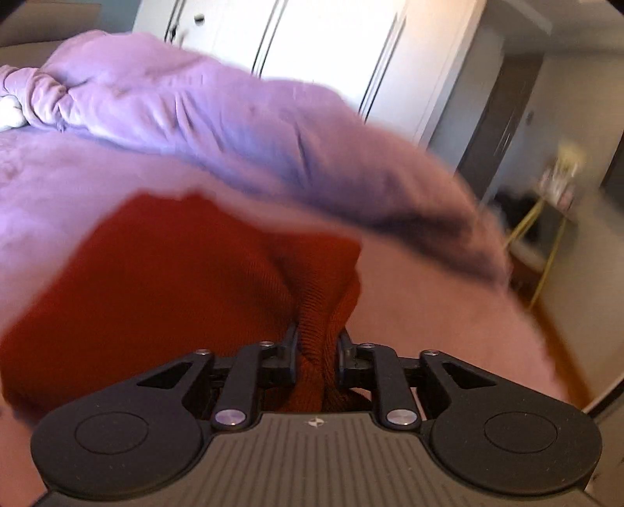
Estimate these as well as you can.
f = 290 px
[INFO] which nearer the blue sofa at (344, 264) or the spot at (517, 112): No blue sofa in this image.
[INFO] rust-red ribbed knit garment visible: Yes.
[INFO] estimated depth of the spot at (305, 27) (cm): 141.3
